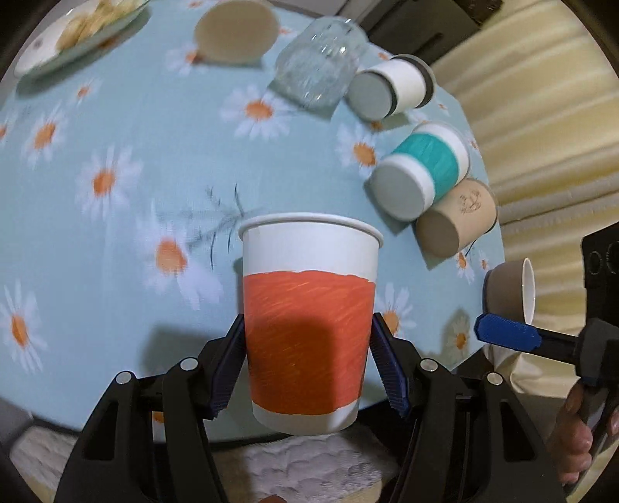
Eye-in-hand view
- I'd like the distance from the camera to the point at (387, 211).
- Roughly 8.2 inches.
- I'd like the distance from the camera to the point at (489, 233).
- Roughly 12.5 inches.
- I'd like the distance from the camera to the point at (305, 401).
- Roughly 3.2 inches.
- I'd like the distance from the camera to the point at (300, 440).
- Roughly 14.7 inches.
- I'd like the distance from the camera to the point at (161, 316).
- Roughly 4.7 inches.
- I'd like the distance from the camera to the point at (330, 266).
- Roughly 3.5 inches.
